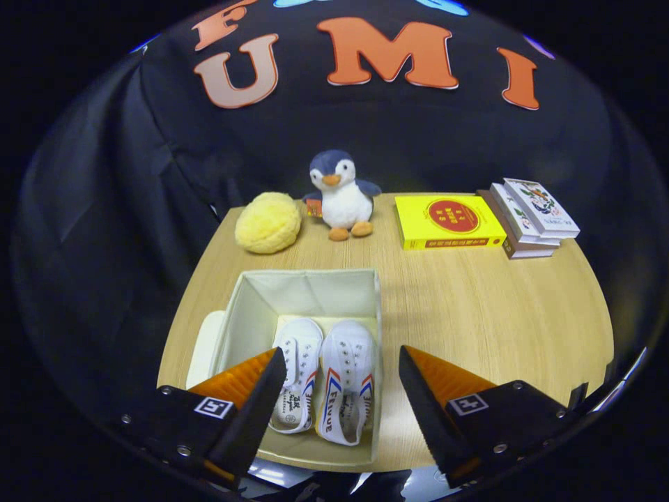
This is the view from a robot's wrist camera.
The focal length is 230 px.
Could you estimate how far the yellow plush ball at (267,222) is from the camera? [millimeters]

approx. 475 millimeters

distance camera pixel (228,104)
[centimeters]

approx. 53.9 centimeters

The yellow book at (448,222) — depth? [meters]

approx. 0.488 meters

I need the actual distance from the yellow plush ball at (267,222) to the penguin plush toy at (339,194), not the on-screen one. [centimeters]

approx. 16.8 centimeters

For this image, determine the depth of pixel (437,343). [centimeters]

approx. 32.7 centimeters

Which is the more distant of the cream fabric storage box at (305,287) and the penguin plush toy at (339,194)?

the penguin plush toy

